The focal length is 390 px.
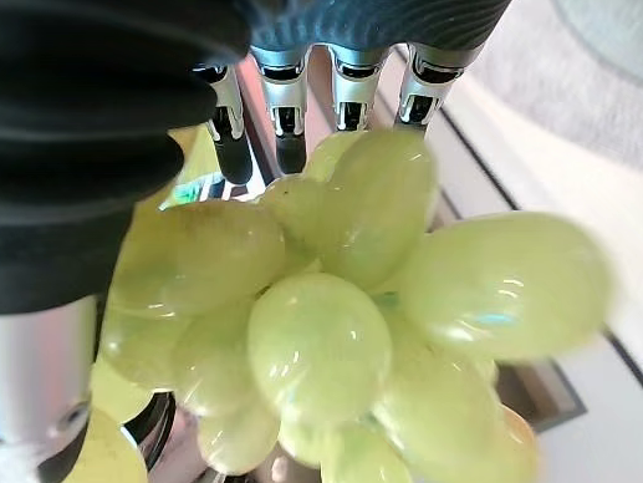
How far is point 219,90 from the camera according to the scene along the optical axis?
0.139m

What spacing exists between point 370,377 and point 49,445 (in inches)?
2.40

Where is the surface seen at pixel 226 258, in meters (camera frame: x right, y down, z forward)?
(-0.021, 0.004, 0.089)

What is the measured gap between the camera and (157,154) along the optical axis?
0.202 feet

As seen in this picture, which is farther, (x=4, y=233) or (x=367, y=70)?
(x=367, y=70)

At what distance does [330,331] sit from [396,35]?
7.0 centimetres

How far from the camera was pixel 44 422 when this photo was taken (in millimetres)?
66

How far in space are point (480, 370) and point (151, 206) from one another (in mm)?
88

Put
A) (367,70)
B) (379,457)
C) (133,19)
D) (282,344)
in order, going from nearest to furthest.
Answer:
(133,19), (282,344), (379,457), (367,70)

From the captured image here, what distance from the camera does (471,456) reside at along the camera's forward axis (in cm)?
9.1

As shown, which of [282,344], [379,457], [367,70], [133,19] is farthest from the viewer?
[367,70]

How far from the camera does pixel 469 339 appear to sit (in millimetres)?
88

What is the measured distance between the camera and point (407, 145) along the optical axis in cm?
10.7

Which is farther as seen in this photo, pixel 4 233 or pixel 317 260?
pixel 317 260

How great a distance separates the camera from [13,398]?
0.200 ft

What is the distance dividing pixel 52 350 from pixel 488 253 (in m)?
0.083

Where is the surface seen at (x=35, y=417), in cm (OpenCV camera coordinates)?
(-4.7, 2.9, 6.5)

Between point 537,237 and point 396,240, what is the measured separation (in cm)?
3.2

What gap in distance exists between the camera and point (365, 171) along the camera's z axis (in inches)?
4.06

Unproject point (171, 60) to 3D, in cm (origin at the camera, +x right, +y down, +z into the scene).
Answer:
(-2.1, -2.5, 5.7)

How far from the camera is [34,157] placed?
1.92 inches

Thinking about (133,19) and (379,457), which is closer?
(133,19)

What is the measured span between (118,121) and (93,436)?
0.104 metres
